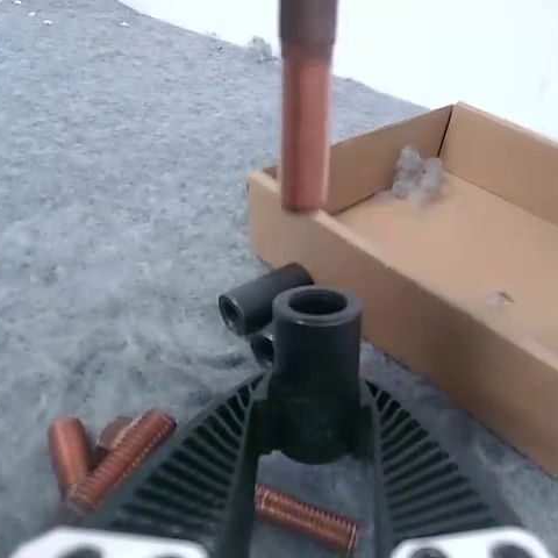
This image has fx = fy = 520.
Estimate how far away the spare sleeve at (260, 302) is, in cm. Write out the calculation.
Physical span ≈ 3.8 cm
Edge pixels: (224, 321), (311, 277)
Apparent span = √((311 − 224)² + (321 − 277)²) = 97 px
Depth = focal length × physical span ÷ apparent span = 520 × 3.8 ÷ 97 = 20.4 cm
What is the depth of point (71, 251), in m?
0.226
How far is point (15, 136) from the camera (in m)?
0.298
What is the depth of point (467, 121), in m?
0.296
